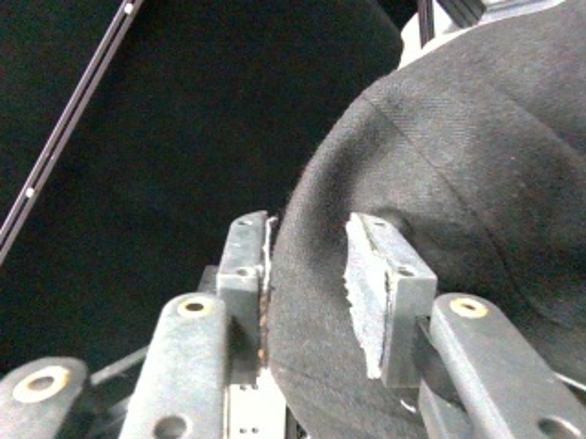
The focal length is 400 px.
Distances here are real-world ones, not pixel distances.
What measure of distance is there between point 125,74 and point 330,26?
0.637 m

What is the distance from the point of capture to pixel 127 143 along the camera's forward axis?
1.066m

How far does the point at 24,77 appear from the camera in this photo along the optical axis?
90.1 cm

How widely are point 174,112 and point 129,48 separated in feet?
0.638

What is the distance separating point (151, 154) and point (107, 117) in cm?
14.7

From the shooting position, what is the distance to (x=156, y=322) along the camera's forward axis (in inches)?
50.00

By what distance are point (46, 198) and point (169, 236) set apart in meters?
0.347

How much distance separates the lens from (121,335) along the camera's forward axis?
123.4 centimetres

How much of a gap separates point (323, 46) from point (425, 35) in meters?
0.449

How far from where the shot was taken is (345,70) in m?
1.308

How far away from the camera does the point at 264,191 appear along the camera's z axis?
130.2 cm

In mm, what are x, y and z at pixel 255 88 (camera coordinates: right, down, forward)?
(-113, -392, 1187)

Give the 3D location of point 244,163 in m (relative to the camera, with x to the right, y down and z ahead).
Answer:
(-0.153, -0.175, 1.241)

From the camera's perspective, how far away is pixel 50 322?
44.25 inches

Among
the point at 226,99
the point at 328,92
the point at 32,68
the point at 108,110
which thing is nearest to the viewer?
the point at 32,68

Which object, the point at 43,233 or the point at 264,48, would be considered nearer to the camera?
the point at 43,233

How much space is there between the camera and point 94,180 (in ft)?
3.460

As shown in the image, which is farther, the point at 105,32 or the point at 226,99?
the point at 226,99

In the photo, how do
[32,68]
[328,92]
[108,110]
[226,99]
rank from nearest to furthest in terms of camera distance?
[32,68]
[108,110]
[226,99]
[328,92]

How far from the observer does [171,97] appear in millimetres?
1084

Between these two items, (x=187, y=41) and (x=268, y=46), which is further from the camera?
(x=268, y=46)

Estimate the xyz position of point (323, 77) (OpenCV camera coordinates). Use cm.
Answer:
(9.6, -45.5, 127.9)

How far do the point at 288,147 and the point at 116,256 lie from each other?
62.9cm
